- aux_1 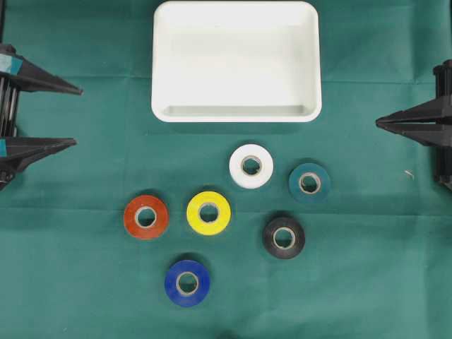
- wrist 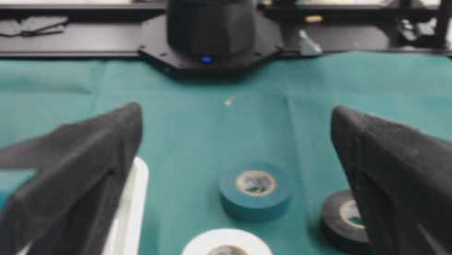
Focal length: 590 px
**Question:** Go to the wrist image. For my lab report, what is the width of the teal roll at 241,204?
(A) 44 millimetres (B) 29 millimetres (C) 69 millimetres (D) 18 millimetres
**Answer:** (C)

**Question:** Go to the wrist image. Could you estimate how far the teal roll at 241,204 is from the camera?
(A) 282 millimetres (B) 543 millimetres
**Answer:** (B)

